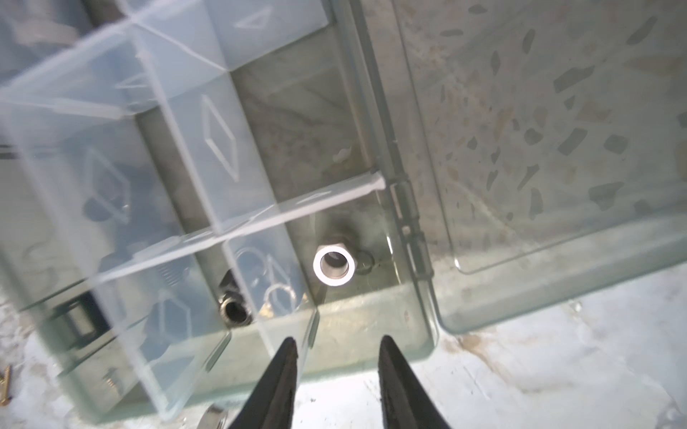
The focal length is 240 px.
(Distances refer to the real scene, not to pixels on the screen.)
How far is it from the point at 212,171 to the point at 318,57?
0.252ft

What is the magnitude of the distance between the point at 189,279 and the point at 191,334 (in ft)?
0.095

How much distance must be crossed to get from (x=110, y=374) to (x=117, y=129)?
0.445 ft

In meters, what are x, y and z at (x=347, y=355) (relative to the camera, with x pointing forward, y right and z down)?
(0.120, 0.005, 0.066)

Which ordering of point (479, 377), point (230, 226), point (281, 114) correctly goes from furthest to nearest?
point (479, 377), point (281, 114), point (230, 226)

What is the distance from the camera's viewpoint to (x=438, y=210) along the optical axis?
136mm

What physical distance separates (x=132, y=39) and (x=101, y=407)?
182mm

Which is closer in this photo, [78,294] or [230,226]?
[230,226]

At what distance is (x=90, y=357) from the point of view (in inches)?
5.45

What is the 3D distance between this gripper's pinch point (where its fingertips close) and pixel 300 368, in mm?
33

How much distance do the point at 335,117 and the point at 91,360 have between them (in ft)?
0.624

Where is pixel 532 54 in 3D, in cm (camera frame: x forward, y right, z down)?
(11.5, 9.3, -7.1)

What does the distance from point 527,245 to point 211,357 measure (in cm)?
19.5

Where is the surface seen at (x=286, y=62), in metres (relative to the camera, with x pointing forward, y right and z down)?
(0.127, -0.027, -0.074)

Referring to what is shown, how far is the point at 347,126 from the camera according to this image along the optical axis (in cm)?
13.1

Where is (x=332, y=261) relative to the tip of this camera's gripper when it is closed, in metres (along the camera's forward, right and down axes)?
(0.053, -0.002, -0.023)

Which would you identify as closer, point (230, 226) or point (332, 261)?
point (230, 226)

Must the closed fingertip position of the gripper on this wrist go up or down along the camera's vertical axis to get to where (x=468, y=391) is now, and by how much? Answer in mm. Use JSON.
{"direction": "down", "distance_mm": 63}

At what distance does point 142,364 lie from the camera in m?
0.110

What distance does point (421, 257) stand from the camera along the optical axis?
9.8 cm

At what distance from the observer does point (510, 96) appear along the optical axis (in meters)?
0.120

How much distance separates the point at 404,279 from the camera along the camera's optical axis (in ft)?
0.485

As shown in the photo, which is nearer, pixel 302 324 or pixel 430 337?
pixel 430 337

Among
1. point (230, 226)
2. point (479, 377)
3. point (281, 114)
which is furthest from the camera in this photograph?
point (479, 377)

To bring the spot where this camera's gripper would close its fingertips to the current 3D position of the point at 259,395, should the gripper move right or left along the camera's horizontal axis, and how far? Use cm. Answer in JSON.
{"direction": "left", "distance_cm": 2.1}

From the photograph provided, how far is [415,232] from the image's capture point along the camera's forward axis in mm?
96

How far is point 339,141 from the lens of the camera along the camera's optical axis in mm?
133
